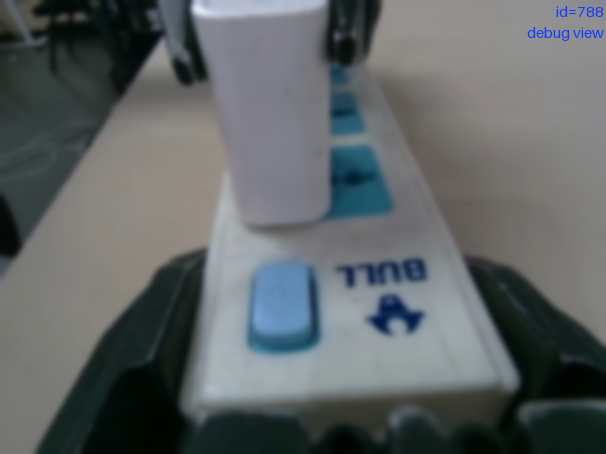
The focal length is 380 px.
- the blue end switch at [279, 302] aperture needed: 13 millimetres
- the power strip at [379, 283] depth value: 74 millimetres
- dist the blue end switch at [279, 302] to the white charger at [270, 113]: 36 millimetres
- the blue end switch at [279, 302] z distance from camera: 68 millimetres
